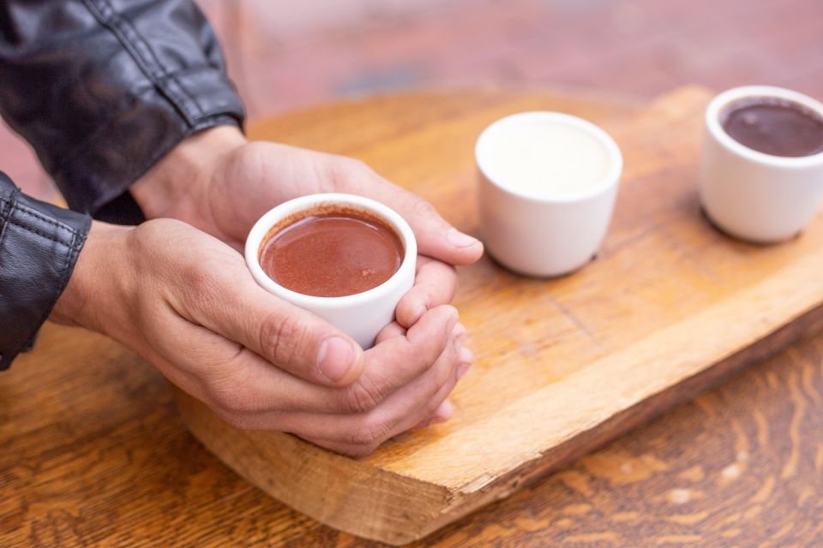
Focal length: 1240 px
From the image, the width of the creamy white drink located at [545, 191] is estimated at 0.060 m.
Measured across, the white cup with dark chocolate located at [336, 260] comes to 0.064 m.
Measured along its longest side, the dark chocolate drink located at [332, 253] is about 0.055 m.
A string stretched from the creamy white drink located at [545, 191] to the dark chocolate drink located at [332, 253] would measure 0.105 m.
